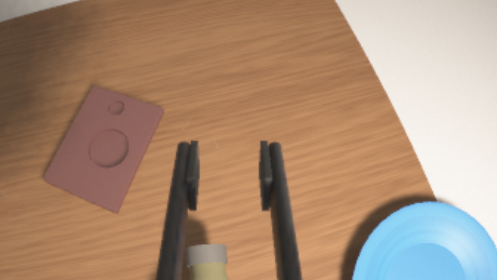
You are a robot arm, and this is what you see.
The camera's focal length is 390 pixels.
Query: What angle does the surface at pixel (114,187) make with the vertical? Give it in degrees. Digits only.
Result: 90
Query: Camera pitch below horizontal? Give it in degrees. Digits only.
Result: 65
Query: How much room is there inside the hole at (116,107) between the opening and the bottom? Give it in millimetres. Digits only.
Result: 5
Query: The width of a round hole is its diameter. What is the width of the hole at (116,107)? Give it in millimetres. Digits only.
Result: 16
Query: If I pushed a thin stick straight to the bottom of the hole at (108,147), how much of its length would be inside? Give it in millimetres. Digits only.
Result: 5
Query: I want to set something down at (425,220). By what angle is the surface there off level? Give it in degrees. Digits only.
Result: 26
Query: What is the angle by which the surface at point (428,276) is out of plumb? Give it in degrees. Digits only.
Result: 90
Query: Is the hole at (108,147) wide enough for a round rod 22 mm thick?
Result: yes
